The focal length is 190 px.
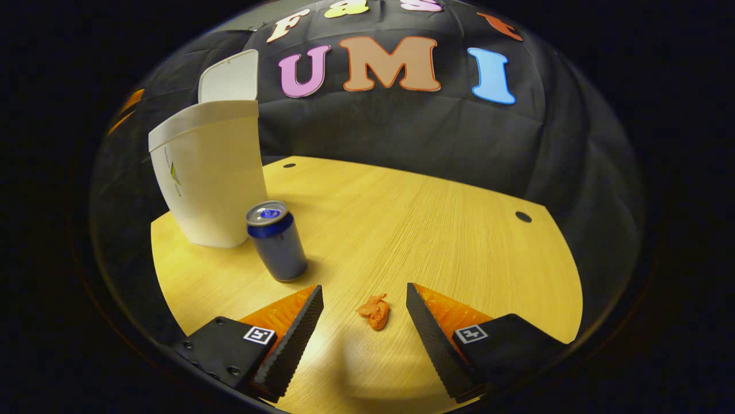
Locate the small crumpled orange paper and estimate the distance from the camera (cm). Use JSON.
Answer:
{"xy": [375, 311], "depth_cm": 17.5}

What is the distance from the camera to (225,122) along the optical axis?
184 mm

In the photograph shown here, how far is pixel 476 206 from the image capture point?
0.413 meters

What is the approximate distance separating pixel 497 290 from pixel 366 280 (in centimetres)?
18.8

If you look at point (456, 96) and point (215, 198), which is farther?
point (456, 96)

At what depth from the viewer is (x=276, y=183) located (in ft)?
1.736

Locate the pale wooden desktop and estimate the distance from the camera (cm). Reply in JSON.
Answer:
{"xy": [436, 230], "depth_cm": 32.6}

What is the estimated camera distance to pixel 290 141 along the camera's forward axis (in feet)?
2.565

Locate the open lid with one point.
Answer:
(228, 76)

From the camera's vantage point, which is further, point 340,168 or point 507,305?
point 340,168

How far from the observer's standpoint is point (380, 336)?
163 mm

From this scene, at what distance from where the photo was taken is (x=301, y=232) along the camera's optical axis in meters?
0.319

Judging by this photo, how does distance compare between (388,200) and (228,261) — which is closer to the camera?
(228,261)

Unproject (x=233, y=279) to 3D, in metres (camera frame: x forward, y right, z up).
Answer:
(0.215, -0.189, -0.088)

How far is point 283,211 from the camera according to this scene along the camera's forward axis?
6.92 inches

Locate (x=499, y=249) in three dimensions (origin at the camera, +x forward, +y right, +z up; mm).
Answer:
(272, 245, -49)

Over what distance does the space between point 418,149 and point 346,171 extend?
0.928 feet

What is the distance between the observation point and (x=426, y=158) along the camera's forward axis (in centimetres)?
63.3

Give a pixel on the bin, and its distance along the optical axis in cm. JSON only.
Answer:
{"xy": [209, 172], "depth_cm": 19.3}

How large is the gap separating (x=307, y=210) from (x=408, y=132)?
0.491 meters

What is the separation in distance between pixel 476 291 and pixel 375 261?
0.497 ft
